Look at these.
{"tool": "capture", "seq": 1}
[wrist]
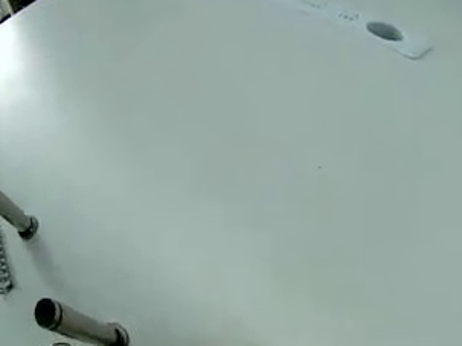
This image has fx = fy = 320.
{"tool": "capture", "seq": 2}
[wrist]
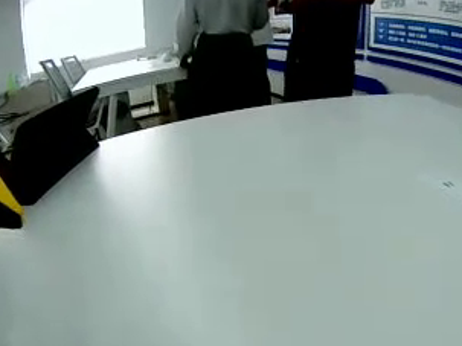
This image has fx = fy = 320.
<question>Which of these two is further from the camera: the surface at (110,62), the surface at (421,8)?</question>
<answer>The surface at (110,62)</answer>
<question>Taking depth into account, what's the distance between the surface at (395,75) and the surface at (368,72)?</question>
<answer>336 mm</answer>
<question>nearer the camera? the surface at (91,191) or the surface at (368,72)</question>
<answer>The surface at (91,191)</answer>
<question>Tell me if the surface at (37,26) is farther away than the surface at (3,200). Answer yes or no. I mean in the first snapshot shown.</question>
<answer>Yes</answer>
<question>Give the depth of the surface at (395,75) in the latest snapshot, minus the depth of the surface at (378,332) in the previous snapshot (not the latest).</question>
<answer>2214 mm</answer>
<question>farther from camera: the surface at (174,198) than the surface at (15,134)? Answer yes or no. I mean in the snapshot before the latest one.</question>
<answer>No</answer>
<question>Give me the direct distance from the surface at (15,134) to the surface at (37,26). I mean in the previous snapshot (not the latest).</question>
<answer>299 mm</answer>
